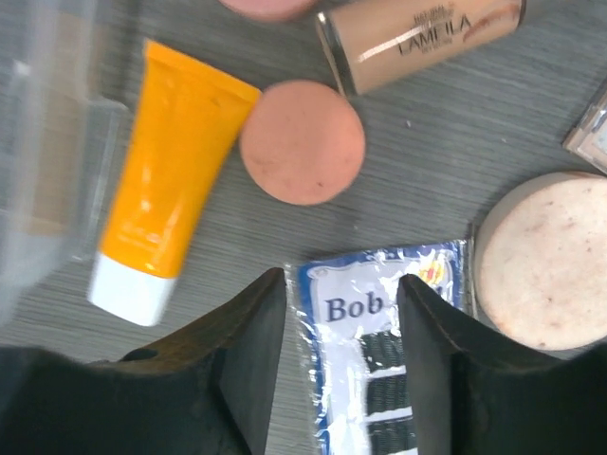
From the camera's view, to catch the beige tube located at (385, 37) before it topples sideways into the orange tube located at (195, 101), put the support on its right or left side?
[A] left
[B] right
[A]
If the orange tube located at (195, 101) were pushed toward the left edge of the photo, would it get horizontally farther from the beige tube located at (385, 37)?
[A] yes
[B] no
[A]
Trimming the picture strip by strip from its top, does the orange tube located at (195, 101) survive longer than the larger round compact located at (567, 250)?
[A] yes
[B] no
[B]
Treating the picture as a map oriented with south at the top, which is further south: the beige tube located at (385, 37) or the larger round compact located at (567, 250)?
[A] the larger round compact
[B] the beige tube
[B]
